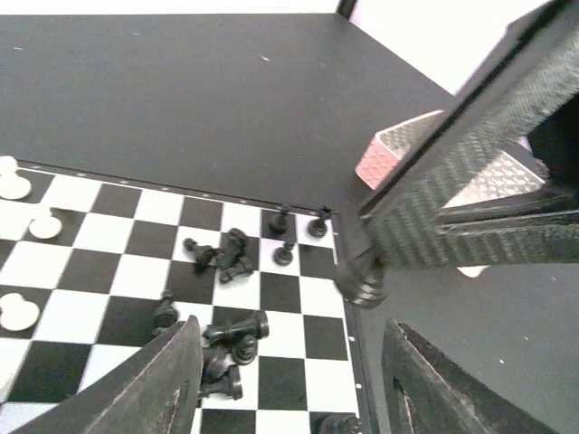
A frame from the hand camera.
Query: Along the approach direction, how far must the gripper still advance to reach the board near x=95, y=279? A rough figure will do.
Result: 4 in
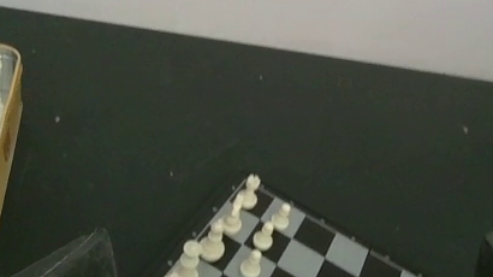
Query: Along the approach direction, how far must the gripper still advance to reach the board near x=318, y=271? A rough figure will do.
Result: 8 in
